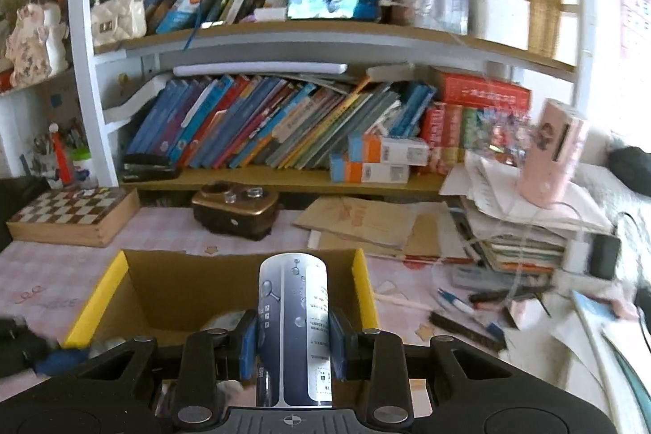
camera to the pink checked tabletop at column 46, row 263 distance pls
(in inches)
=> The depth is 18.5 in.
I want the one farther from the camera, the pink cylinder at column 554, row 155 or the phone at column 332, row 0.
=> The phone is the more distant one.
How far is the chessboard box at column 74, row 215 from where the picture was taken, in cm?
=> About 51.4 cm from the camera.
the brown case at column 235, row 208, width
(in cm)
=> Approximately 8.7 cm.
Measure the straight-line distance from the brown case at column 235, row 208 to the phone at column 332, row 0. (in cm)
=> ~37.5 cm
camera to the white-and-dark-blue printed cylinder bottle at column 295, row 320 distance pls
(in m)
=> I'd estimate 0.120 m.
